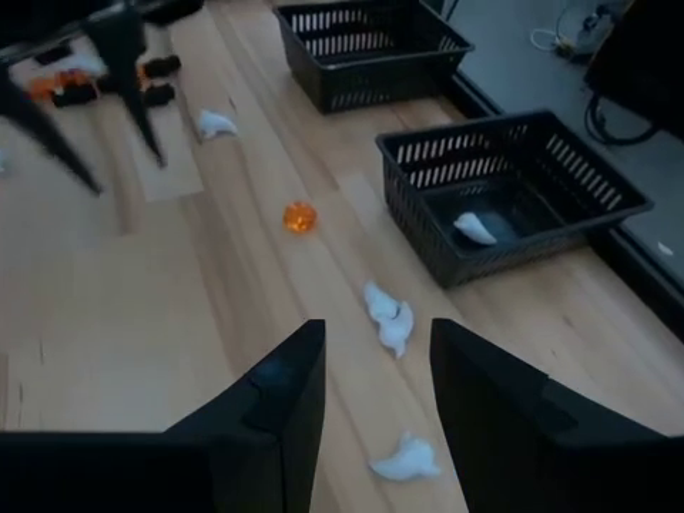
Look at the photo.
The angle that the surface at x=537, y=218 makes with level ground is 4 deg.
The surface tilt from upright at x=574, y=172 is 20 deg.
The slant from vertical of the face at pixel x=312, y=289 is 90 deg.
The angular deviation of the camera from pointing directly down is 40 deg.
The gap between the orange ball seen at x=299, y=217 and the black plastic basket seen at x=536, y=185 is 0.044 meters.
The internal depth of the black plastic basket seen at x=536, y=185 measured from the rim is 0.049 meters.
